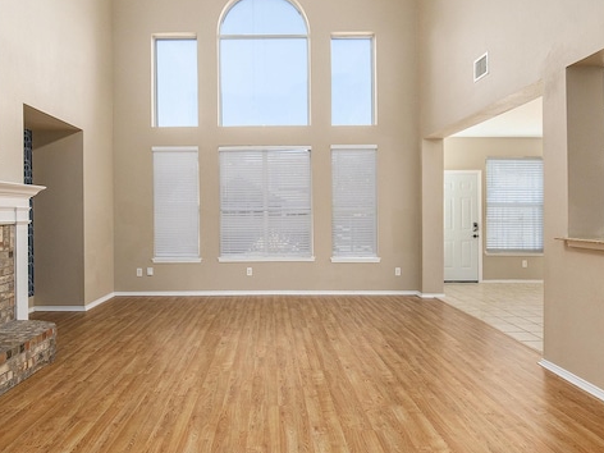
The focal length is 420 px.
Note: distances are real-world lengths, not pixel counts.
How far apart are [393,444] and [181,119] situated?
569cm

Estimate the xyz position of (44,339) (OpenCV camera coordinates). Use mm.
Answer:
(-2185, 956, 3488)

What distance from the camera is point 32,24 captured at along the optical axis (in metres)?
4.23

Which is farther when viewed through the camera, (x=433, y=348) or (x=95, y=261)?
(x=95, y=261)

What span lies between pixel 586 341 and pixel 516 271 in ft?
17.6

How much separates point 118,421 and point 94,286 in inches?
147

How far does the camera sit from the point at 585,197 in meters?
3.35

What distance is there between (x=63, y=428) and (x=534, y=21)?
182 inches

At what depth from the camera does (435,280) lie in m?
6.60

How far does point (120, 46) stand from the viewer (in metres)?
6.43

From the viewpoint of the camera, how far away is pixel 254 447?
235 centimetres

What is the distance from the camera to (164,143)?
257 inches

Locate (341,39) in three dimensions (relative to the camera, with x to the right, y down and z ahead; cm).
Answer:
(62, -304, 677)

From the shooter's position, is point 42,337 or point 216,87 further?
point 216,87

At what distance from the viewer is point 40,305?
18.3 ft

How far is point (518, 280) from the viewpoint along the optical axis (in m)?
8.20

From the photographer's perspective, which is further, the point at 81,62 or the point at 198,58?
the point at 198,58

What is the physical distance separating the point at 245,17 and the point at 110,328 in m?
5.07

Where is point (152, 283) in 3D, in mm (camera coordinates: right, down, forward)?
(-2365, 895, 6576)

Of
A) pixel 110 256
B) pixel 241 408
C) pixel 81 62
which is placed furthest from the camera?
pixel 110 256

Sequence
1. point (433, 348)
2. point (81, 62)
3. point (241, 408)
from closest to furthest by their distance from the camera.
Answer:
point (241, 408) < point (433, 348) < point (81, 62)

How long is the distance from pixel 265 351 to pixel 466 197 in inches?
224

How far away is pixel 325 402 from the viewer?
2906 mm
